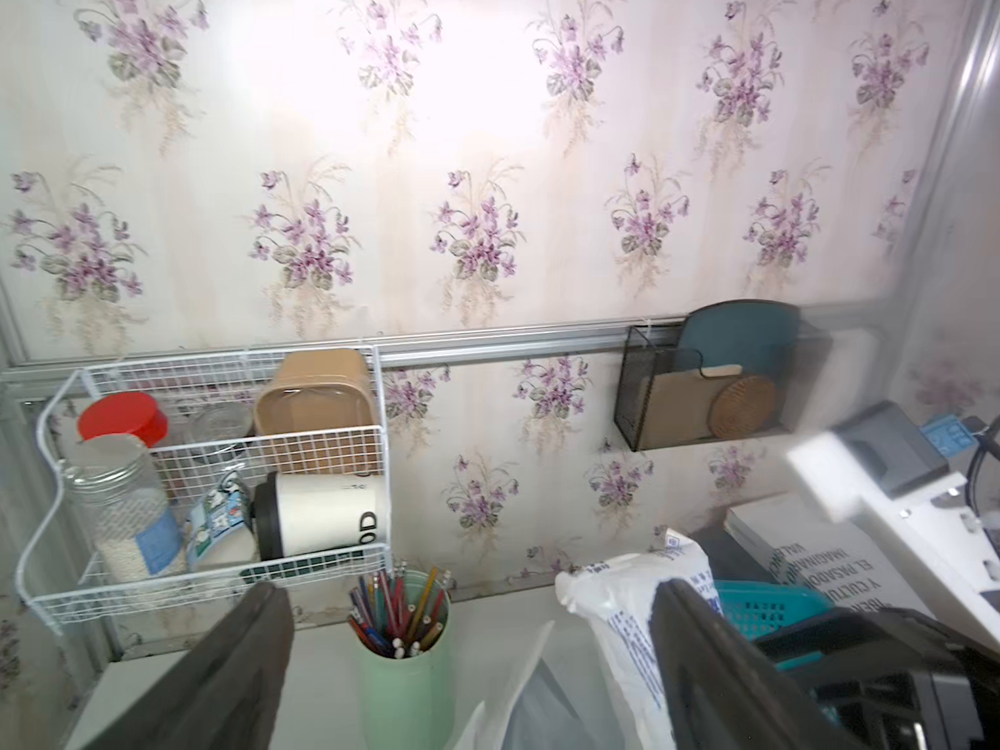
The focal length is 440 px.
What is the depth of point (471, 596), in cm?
70.0
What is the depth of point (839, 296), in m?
0.704
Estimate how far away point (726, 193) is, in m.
0.614
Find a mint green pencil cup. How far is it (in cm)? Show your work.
Position in the image: (406, 688)
Opposite edges: (356, 678), (453, 672)
Size in the image = √((453 − 356)² + (678 − 672)²) = 97 px
Physical size ≈ 10.1 cm
Depth = focal length × physical size ÷ size in the image = 440 × 10.1 ÷ 97 = 45.8 cm
